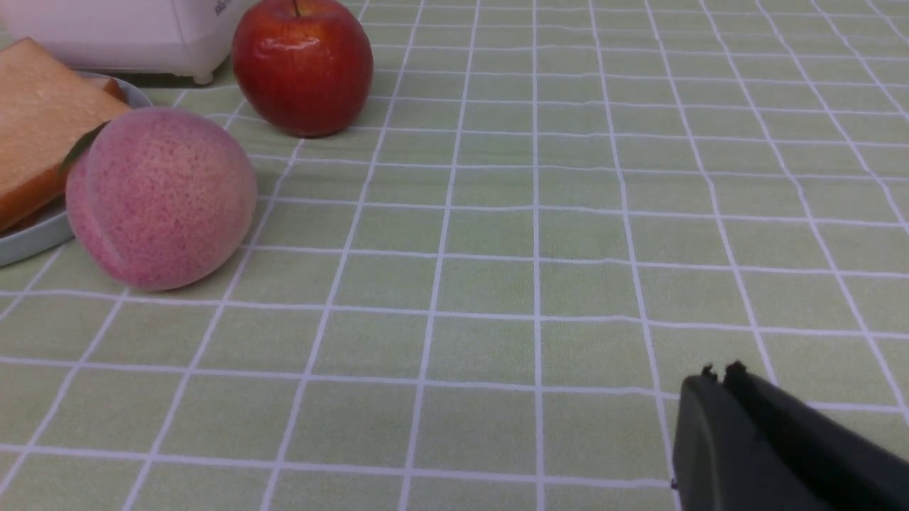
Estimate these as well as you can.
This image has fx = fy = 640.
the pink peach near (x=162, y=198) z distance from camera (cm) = 26.2
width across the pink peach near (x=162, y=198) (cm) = 7.8
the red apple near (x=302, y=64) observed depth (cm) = 35.2
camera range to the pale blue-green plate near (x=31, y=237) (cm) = 30.8
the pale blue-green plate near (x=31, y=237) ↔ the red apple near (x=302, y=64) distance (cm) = 15.9
